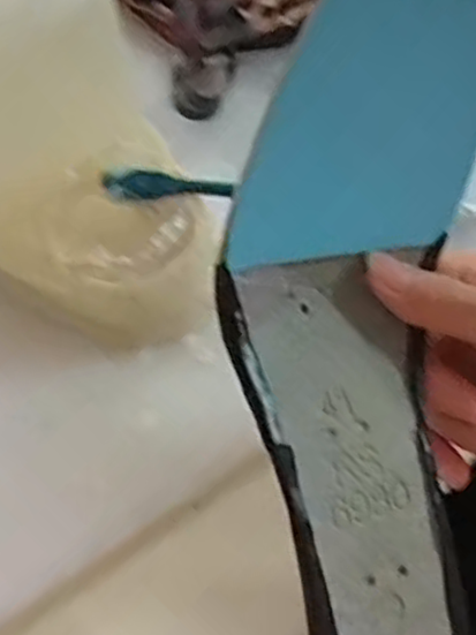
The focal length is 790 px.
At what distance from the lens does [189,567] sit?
31.5 centimetres

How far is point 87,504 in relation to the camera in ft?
1.091

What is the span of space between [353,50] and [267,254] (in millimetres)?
66

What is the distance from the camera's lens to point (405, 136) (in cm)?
25.6

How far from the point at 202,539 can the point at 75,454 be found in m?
0.069

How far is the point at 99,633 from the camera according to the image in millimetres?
303

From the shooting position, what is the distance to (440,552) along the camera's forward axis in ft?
0.837

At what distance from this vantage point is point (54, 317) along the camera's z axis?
378 millimetres

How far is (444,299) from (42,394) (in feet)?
0.625

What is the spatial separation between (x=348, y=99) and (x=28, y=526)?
0.697ft

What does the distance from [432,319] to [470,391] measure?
0.028 metres

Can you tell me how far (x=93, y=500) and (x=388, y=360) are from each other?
0.143 meters

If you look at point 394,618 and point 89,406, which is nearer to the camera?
point 394,618

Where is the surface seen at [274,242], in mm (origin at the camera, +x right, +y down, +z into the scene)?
(12, -24, 254)

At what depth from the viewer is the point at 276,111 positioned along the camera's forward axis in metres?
0.229

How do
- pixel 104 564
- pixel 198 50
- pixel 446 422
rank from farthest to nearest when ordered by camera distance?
pixel 198 50 > pixel 104 564 > pixel 446 422

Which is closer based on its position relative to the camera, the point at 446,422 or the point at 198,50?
the point at 446,422

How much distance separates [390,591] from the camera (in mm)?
247

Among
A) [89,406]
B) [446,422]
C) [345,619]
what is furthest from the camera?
[89,406]

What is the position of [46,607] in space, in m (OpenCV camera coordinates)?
(-0.074, 0.112, 0.308)

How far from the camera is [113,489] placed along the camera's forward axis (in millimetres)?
335

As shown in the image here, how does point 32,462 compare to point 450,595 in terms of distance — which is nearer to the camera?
point 450,595

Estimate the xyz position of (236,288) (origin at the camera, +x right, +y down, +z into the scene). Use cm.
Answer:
(0.0, -0.9, 25.1)
